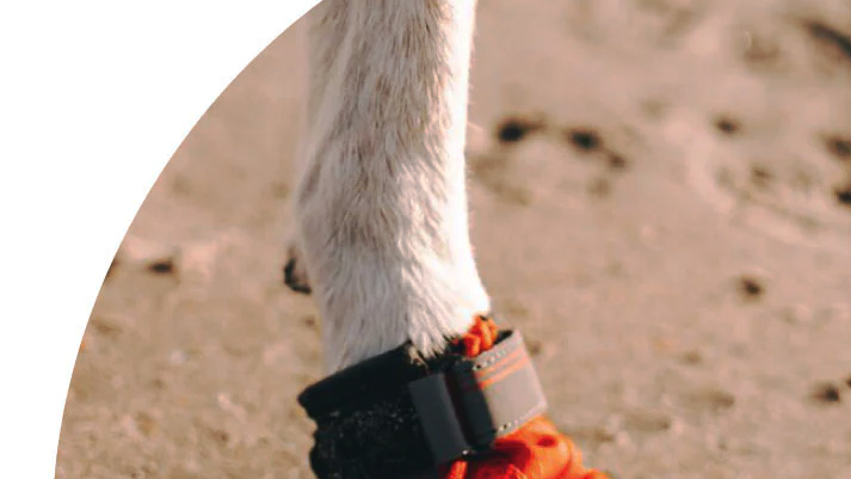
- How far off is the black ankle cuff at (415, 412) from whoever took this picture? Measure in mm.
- About 438 millimetres
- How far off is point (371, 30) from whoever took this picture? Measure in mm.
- About 431 millimetres
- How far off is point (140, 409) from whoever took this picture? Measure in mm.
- About 549 millimetres
